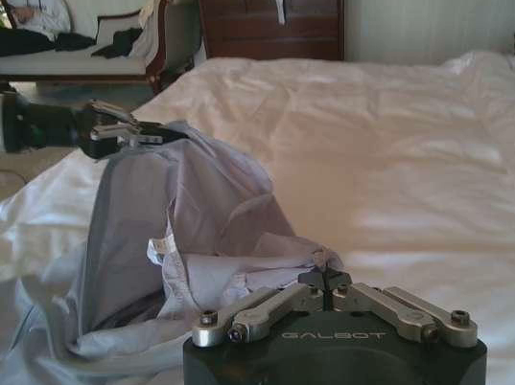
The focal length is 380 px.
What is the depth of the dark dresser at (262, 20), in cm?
306.1
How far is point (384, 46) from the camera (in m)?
3.38
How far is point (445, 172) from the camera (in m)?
0.76
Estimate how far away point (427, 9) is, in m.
3.17
